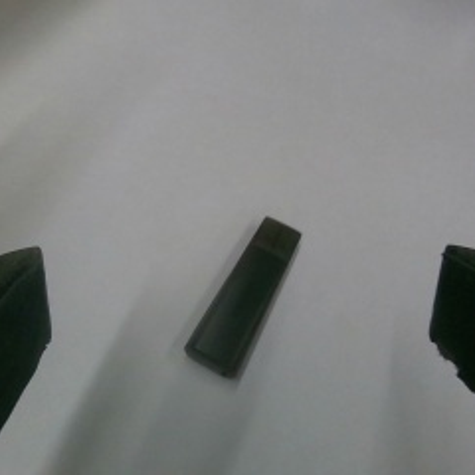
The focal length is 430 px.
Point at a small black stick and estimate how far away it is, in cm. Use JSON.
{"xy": [246, 297], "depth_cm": 14.9}
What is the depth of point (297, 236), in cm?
16.5
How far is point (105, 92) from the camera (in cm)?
20.7
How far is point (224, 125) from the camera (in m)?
0.204
